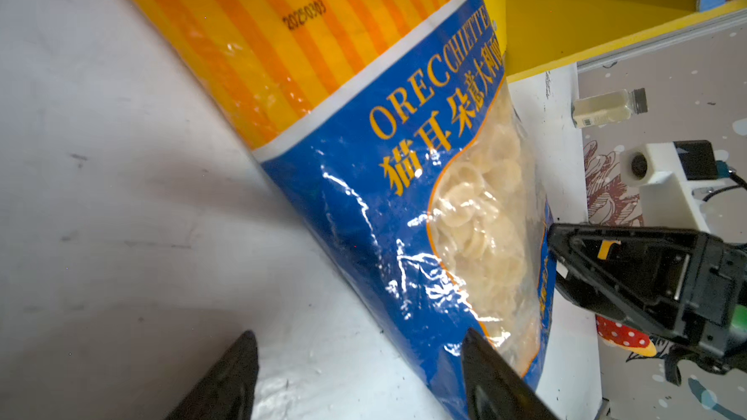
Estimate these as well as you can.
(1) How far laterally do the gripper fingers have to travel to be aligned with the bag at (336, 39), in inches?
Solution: Left 0.3 inches
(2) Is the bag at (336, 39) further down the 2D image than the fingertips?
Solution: No
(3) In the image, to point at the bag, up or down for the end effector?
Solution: Up
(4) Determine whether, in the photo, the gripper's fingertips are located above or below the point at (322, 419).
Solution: Above
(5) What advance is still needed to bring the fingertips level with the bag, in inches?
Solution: 1.7 inches
